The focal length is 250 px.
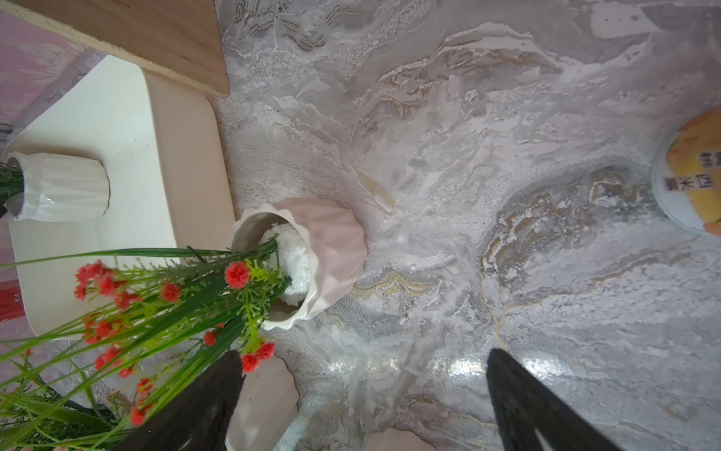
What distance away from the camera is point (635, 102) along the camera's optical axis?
0.158 m

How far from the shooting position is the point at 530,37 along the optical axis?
17.6 cm

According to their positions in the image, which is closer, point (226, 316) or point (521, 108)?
point (226, 316)

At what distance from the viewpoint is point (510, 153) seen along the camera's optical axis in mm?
186

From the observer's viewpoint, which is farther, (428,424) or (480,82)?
(428,424)

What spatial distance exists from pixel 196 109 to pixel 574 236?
352 mm

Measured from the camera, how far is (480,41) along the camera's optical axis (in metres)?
0.188

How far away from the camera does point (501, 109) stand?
0.611 feet

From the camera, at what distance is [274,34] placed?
25.7 centimetres

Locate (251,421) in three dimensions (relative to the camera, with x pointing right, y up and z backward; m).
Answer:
(-0.099, -0.168, -0.228)

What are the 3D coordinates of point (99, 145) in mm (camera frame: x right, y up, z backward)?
(-388, 104, -374)

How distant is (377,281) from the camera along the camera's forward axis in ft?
0.769

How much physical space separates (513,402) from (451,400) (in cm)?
16.1

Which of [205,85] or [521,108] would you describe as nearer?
[521,108]

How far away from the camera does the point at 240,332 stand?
0.157 m

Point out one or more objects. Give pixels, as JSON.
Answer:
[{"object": "orange-labelled tub", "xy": [694, 176]}]

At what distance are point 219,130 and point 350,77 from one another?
6.81 inches

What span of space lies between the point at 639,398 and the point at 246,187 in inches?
14.48
